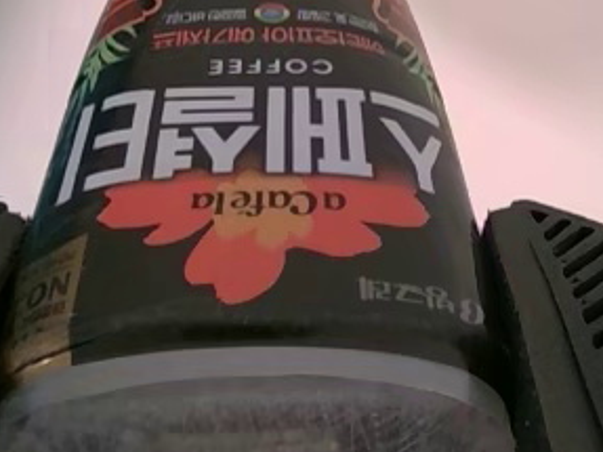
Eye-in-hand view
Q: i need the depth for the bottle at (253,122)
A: 4.1 in
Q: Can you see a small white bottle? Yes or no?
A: No
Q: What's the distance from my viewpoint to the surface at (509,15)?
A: 11.5 in
